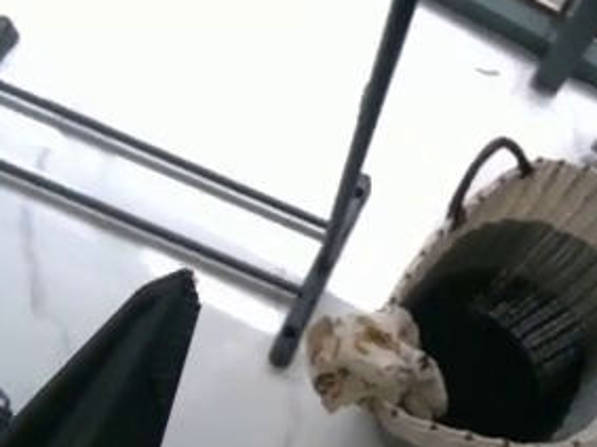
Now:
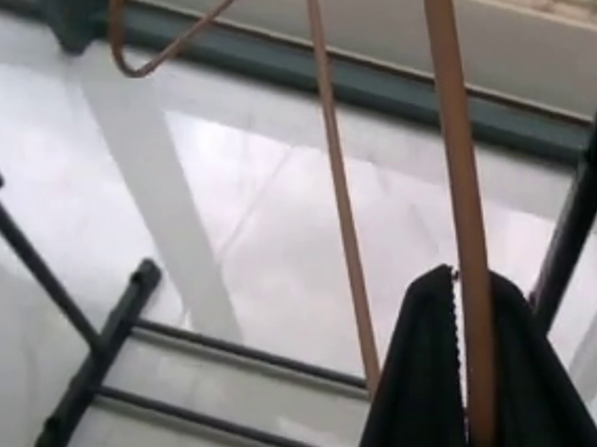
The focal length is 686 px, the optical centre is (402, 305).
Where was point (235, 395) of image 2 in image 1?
[86, 168]
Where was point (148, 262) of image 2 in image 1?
[5, 20]
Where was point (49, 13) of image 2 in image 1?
out of view
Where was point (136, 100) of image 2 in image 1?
out of view
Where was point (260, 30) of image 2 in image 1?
out of view
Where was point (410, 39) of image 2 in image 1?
out of view
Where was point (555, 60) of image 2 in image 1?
out of view
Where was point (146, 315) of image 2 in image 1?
out of view
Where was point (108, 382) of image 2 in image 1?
out of view
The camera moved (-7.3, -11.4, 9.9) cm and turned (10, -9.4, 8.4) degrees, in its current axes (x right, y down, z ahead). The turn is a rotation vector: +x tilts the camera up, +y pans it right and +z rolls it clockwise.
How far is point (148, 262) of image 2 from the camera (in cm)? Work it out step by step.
Match in image 1: (5, 20)
Lens distortion: too large to triangulate
Estimated depth: about 128.2 cm
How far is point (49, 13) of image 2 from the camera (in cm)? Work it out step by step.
Match in image 1: out of view, so can't triangulate
Estimated depth: about 151.3 cm
